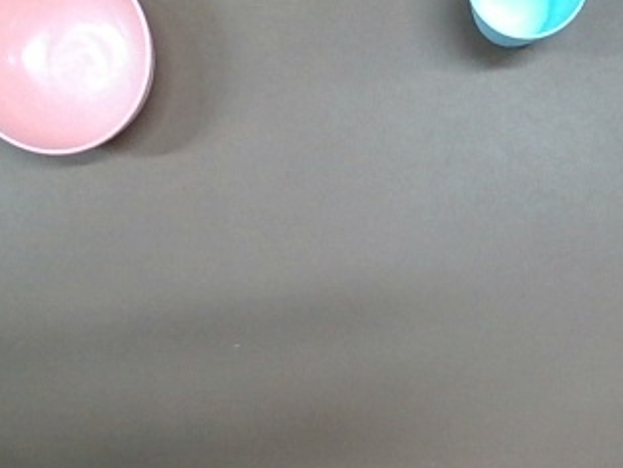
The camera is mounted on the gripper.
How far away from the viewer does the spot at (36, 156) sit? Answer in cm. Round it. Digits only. 60
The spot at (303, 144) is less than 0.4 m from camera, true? no
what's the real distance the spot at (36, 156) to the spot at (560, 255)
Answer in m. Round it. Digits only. 0.39
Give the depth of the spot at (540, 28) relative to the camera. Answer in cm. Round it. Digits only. 54
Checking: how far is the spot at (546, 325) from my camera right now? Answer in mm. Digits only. 557
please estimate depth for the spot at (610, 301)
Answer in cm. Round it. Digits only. 55
